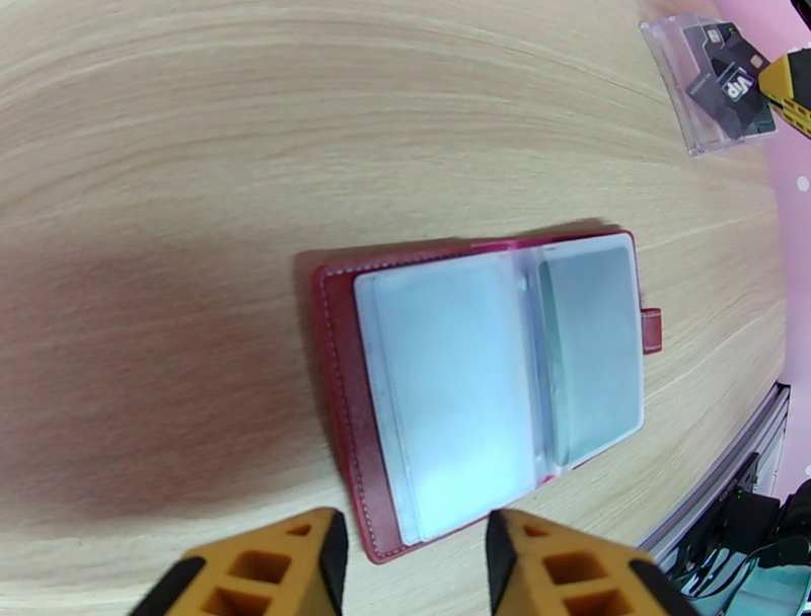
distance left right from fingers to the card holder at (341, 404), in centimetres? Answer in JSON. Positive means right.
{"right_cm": -2.2}

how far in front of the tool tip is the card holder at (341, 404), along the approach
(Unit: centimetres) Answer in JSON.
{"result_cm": 4.0}

